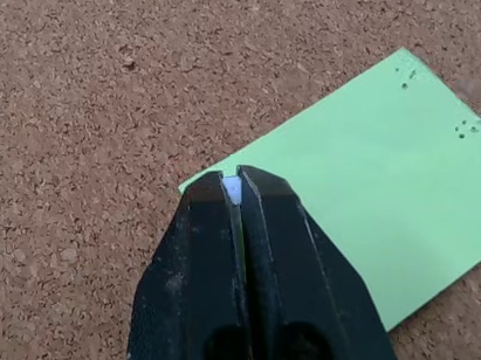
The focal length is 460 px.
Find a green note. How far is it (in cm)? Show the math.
Pixel: (407, 179)
Edge pixels: (309, 109), (476, 262)
Size in the image = √((476 - 309)² + (262 - 109)²) = 226 px
Real size ≈ 5.1 cm
Distance from the camera = focal length × real size / size in the image = 460 × 5.1 / 226 = 10.4 cm
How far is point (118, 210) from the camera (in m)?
0.109
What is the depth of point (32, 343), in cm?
9.5
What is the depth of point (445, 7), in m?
0.138
